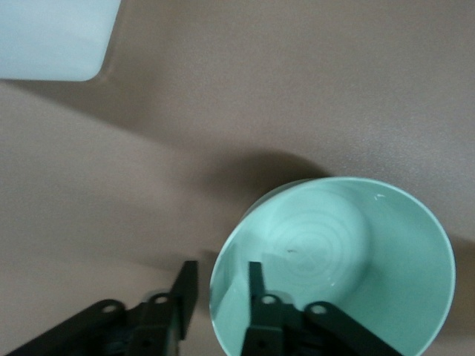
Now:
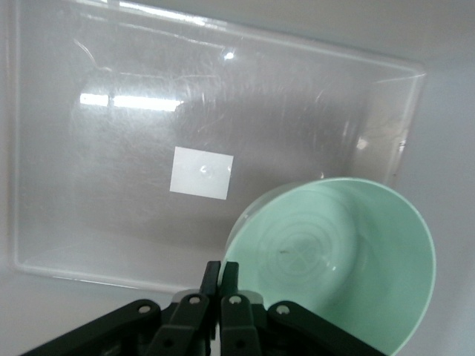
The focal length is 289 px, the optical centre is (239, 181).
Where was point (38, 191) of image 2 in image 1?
out of view
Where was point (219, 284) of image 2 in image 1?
on the gripper
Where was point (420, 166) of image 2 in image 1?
out of view
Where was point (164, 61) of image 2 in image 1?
out of view
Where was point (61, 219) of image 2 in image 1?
out of view
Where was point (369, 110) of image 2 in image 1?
out of view
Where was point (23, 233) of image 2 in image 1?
out of view
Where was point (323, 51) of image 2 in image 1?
out of view
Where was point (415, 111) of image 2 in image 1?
out of view
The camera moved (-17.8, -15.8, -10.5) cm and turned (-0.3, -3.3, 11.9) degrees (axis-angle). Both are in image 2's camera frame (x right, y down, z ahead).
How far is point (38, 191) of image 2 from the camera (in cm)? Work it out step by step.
In image 1: out of view, so can't triangulate
Depth: about 22.1 cm
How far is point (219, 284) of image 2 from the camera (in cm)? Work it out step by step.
In image 1: it moves with the camera, so can't triangulate
Depth: about 13.6 cm
